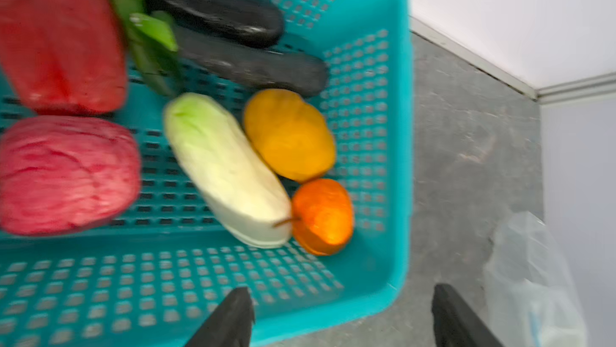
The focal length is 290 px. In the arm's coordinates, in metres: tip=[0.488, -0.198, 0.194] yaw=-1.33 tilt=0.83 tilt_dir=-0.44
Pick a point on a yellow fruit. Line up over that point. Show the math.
Yellow fruit: at (288, 132)
Spot straight below the gripper: (216, 235)
Error right in the image: about 0.039 m
Error up in the image: about 0.076 m
Image right, in the arm's axes = (cos(yaw), sin(yaw)) = (cos(-1.33), sin(-1.33)) = (0.238, -0.971)
Image up, in the arm's axes = (-sin(yaw), cos(yaw)) = (0.971, 0.238)
Move = error right * image right + error up * image up = 0.039 * (0.238, -0.971) + 0.076 * (0.971, 0.238) = (0.083, -0.020) m
Target = tip + move = (0.488, -0.198) + (0.083, -0.020) = (0.571, -0.218) m
Length of the move = sqrt(0.083^2 + (-0.020)^2) = 0.085 m
Lined up to begin with (within 0.02 m)? 0.085 >= 0.02, so no
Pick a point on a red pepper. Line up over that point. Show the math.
Red pepper: at (48, 21)
Spot straight below the gripper: (216, 235)
Error right in the image: about -0.100 m
Error up in the image: about 0.119 m
Image right, in the arm's axes = (cos(yaw), sin(yaw)) = (cos(-1.33), sin(-1.33)) = (0.238, -0.971)
Image up, in the arm's axes = (-sin(yaw), cos(yaw)) = (0.971, 0.238)
Move = error right * image right + error up * image up = -0.100 * (0.238, -0.971) + 0.119 * (0.971, 0.238) = (0.092, 0.125) m
Target = tip + move = (0.488, -0.198) + (0.092, 0.125) = (0.580, -0.073) m
Length of the move = sqrt(0.092^2 + 0.125^2) = 0.155 m
Lined up to begin with (within 0.02 m)? 0.155 >= 0.02, so no
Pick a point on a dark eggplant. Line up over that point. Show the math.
Dark eggplant: at (257, 68)
Spot straight below the gripper: (216, 235)
Error right in the image: about 0.017 m
Error up in the image: about 0.124 m
Image right, in the arm's axes = (cos(yaw), sin(yaw)) = (cos(-1.33), sin(-1.33)) = (0.238, -0.971)
Image up, in the arm's axes = (-sin(yaw), cos(yaw)) = (0.971, 0.238)
Move = error right * image right + error up * image up = 0.017 * (0.238, -0.971) + 0.124 * (0.971, 0.238) = (0.124, 0.013) m
Target = tip + move = (0.488, -0.198) + (0.124, 0.013) = (0.612, -0.185) m
Length of the move = sqrt(0.124^2 + 0.013^2) = 0.125 m
Lined up to begin with (within 0.02 m)? 0.125 >= 0.02, so no
